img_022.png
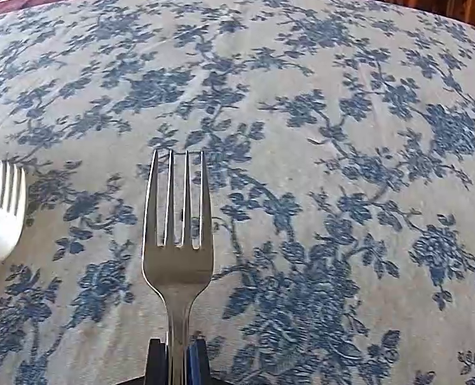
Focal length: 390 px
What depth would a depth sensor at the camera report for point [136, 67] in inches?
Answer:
12.9 in
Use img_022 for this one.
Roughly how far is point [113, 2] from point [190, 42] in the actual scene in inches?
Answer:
8.5 in
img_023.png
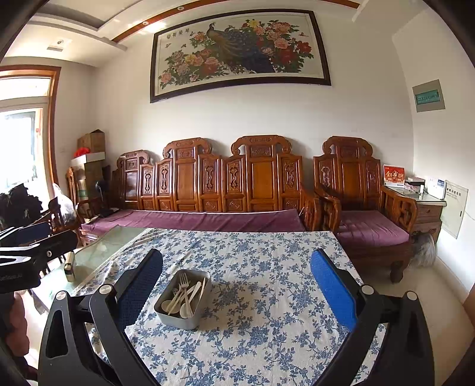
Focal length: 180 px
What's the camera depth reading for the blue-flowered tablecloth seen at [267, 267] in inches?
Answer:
25.5 in
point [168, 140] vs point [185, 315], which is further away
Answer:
point [168, 140]
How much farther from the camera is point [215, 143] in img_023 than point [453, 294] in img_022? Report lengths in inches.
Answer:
57.4 in
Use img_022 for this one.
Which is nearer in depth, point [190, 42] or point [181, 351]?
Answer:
point [181, 351]
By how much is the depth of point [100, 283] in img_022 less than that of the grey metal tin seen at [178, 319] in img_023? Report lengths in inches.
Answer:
7.7 in
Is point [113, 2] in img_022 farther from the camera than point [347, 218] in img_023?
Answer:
no
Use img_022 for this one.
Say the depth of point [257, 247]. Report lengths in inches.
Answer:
7.5 in
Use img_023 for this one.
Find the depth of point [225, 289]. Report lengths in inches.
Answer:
21.6 in
